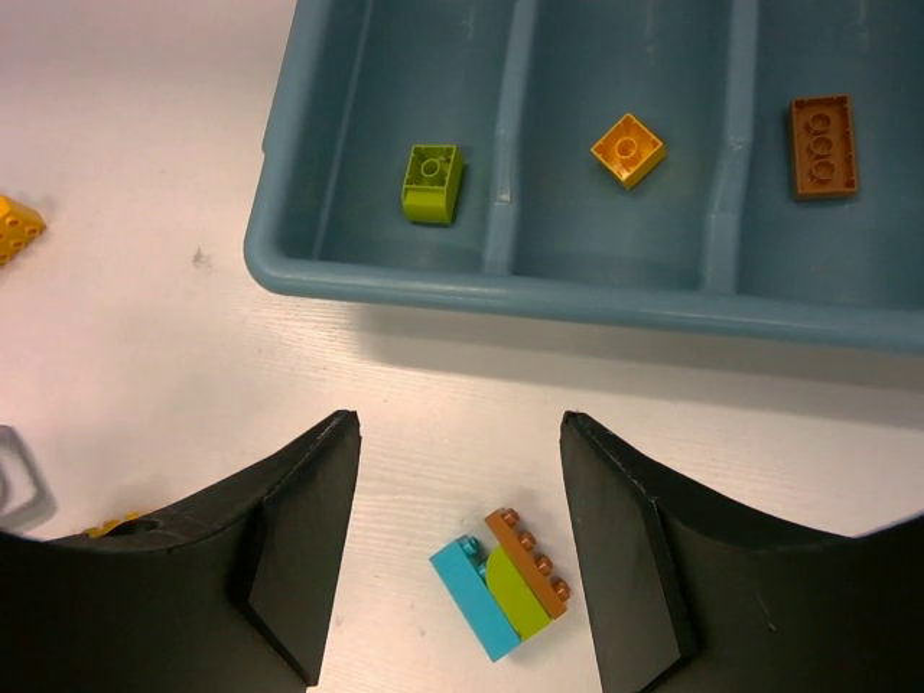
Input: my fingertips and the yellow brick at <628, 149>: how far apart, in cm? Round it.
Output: approximately 28cm
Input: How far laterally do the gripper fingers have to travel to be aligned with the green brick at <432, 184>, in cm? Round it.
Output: left by 2cm
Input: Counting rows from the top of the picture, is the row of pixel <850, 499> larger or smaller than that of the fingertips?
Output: larger
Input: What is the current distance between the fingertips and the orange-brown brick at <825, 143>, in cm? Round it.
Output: approximately 33cm
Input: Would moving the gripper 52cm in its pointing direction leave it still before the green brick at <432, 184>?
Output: nope
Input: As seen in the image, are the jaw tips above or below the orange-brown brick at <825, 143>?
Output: below
